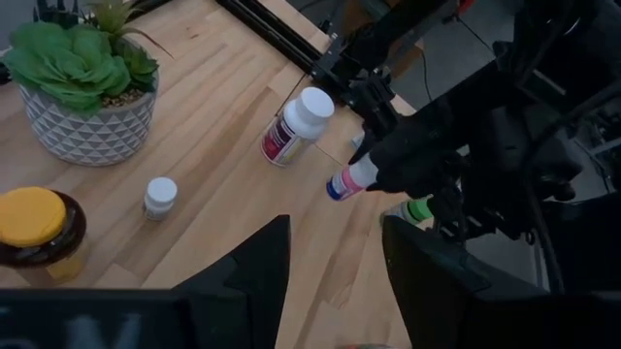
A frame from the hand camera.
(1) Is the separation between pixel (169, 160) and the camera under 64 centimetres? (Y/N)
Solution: Y
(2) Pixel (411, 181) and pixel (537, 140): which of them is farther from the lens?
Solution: Pixel (411, 181)
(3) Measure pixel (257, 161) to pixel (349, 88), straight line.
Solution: 34.1 centimetres
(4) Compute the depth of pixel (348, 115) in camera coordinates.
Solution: 74.0 centimetres
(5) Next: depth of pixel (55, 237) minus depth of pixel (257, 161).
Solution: -23.3 centimetres
